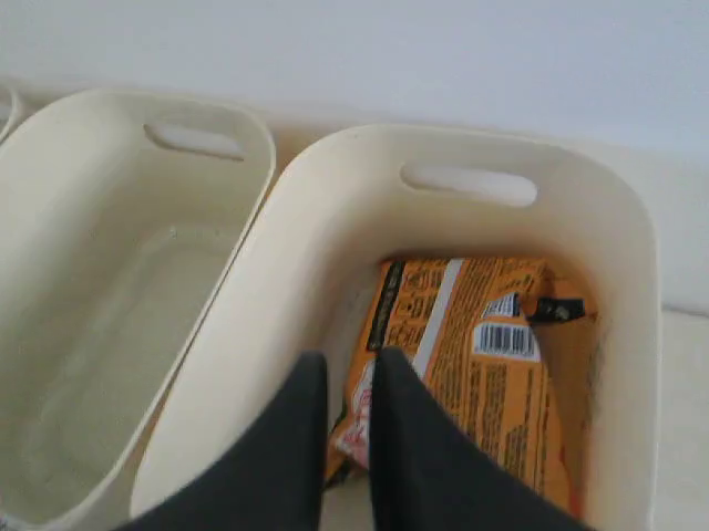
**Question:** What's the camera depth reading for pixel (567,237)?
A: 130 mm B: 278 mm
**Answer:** B

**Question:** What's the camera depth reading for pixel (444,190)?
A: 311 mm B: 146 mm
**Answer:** A

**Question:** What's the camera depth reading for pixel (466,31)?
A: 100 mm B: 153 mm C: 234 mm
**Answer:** C

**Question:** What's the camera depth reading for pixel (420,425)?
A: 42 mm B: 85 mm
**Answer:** B

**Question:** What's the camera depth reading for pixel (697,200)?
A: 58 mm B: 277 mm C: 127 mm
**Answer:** B

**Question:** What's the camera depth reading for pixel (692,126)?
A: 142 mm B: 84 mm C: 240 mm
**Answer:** C

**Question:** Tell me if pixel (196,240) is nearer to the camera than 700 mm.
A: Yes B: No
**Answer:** A

